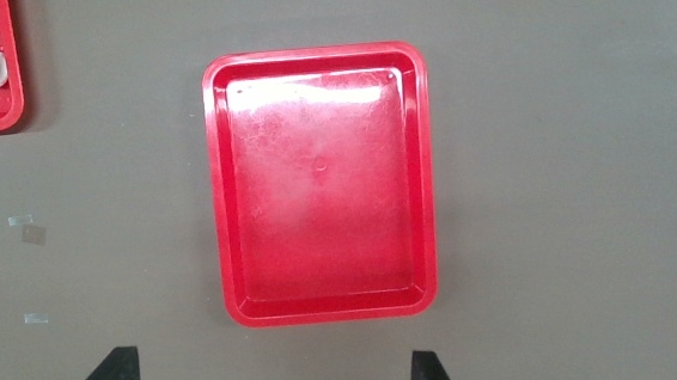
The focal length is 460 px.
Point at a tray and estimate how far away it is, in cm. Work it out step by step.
Position in the image: (325, 184)
Edges: (311, 49), (333, 320)
Apparent size = √((333 − 311)² + (320 − 49)²) = 272 px
Actual size ≈ 32.8 cm
Depth = focal length × actual size ÷ apparent size = 460 × 32.8 ÷ 272 = 55.5 cm
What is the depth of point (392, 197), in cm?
58.4
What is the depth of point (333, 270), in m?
0.59
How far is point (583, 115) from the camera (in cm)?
57.2
